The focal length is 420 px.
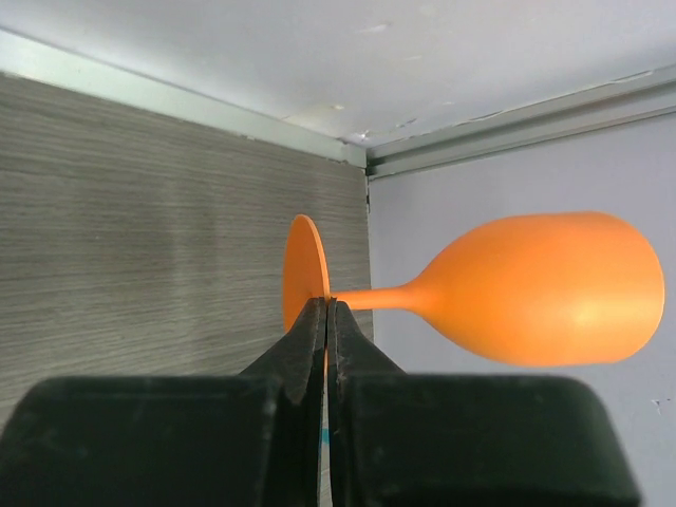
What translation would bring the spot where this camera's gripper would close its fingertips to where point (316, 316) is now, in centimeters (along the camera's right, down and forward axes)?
(-0.3, -0.1, -2.7)

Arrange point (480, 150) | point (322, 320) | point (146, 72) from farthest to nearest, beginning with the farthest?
point (480, 150)
point (146, 72)
point (322, 320)

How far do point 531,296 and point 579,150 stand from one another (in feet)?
0.736

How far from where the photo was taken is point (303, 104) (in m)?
0.318

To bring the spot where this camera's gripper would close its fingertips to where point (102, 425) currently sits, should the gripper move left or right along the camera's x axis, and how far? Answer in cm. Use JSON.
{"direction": "left", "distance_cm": 1.6}

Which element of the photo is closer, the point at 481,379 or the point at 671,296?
the point at 481,379

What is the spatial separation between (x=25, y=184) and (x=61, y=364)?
0.293 ft

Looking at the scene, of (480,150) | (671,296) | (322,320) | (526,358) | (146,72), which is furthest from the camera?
(480,150)

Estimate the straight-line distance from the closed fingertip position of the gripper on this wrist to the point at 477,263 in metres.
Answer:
0.081

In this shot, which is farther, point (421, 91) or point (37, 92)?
point (421, 91)

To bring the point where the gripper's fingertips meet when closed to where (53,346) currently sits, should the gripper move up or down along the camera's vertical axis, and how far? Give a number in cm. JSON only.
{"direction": "down", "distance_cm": 2.6}

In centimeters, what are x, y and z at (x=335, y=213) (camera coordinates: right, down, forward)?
(0.3, -4.0, 37.5)

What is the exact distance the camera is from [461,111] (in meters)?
0.352

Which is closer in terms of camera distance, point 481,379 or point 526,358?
point 481,379

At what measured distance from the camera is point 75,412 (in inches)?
1.30

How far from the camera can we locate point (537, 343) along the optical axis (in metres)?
0.183

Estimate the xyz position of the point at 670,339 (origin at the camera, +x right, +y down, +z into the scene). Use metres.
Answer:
(0.250, 0.060, 0.303)

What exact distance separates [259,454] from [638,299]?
8.15 inches

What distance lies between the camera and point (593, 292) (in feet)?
0.589

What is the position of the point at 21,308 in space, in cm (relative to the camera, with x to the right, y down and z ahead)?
(-14.5, 2.4, 19.2)

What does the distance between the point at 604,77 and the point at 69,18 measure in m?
0.342

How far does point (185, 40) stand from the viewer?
0.224 metres

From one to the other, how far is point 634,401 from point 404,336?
0.664ft

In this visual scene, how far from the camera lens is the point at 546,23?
0.229 meters

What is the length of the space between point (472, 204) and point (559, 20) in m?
0.189

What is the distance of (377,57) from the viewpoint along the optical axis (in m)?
0.256

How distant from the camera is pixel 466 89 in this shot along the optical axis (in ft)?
1.009
